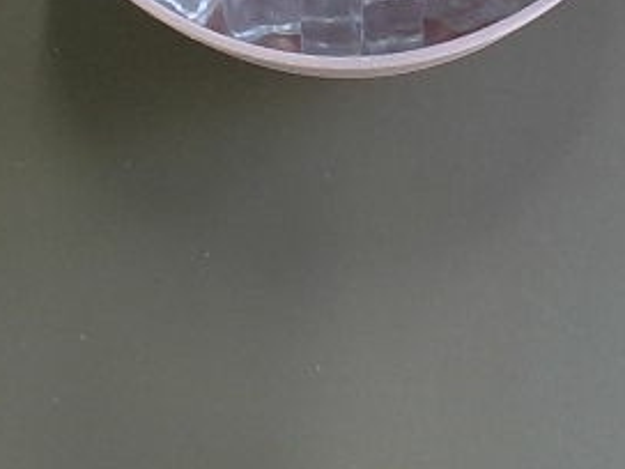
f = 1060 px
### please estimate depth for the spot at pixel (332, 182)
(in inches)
Roughly 15.1in.

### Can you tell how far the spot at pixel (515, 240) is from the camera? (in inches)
Estimated at 14.8in.

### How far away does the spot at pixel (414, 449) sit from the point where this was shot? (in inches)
14.5in.

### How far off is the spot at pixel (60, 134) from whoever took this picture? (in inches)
It's roughly 15.4in from the lens.

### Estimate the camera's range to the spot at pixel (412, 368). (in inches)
The camera is 14.7in from the spot at pixel (412, 368).

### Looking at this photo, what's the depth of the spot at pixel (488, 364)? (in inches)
I'd estimate 14.6in.

